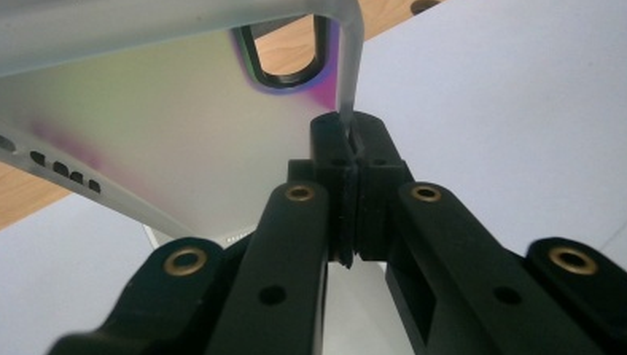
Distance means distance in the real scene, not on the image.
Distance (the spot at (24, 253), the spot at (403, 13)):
473 mm.
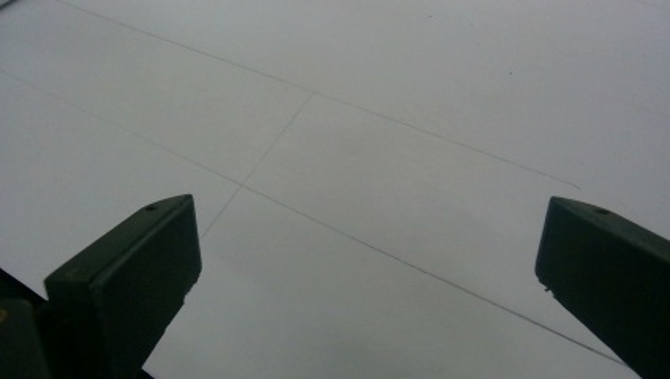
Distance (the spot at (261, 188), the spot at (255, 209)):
15 mm.
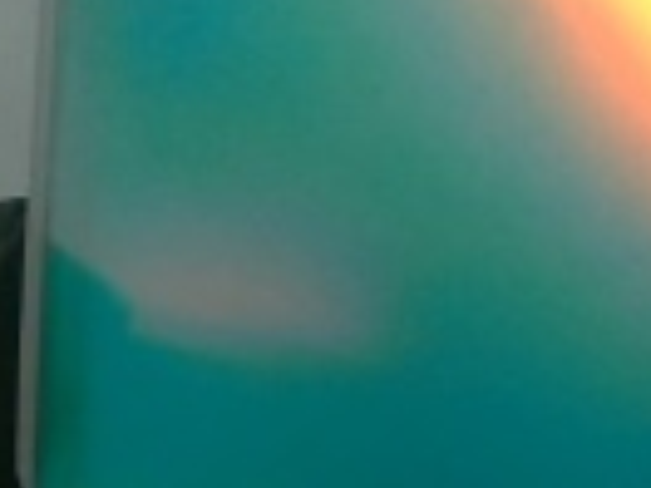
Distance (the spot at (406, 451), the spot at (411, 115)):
25 mm.
